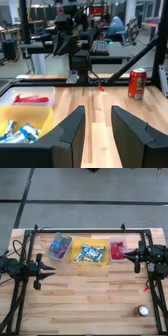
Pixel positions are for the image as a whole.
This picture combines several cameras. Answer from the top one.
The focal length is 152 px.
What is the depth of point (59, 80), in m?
0.798
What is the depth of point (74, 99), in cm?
64.7
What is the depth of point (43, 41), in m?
0.555
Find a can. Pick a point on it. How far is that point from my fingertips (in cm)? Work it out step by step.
Where the fingertips would meet: at (98, 112), depth ≈ 11.0 cm
Can: at (137, 84), depth ≈ 59.5 cm
Ahead = object depth − fingertip depth = 59.5 − 11.0 = 48.5 cm
Right of the fingertips ≈ 19.7 cm
Down from the fingertips ≈ -2.4 cm
Distance = √(ahead² + right² + down²) = √(48.5² + 19.7² + (-2.4)²) = 52.4 cm
